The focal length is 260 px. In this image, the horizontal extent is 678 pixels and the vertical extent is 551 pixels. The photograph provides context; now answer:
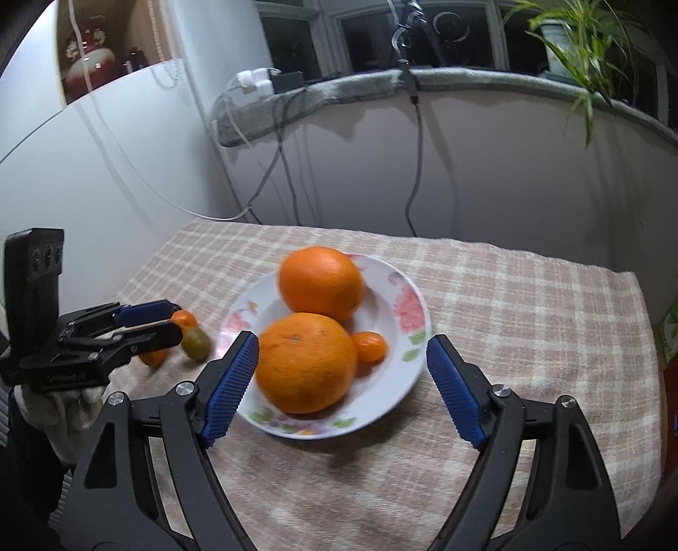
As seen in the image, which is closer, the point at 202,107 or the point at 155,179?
the point at 155,179

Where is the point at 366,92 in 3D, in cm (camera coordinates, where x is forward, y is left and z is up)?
(33.1, -3.8, 26.8)

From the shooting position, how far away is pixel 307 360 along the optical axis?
15.0 centimetres

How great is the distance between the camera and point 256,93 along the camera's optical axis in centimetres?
41.1

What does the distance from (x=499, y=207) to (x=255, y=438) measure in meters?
0.451

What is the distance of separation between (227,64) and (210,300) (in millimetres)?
622

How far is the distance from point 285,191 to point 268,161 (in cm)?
7.9

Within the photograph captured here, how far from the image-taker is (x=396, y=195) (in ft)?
1.470

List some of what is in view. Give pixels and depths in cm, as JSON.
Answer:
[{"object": "flowered white plate", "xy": [407, 296], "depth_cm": 21.0}, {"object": "small orange fruit", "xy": [370, 346], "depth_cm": 18.6}]

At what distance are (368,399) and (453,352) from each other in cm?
8.6

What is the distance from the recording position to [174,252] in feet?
1.418

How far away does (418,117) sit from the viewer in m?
0.329

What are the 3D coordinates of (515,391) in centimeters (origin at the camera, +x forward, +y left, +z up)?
(14.9, -13.2, -9.3)

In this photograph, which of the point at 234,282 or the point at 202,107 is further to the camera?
the point at 202,107

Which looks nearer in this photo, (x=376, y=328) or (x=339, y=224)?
(x=376, y=328)

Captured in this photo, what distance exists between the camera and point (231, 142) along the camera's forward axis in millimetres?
501

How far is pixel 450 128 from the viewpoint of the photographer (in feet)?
1.056

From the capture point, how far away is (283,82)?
406 mm
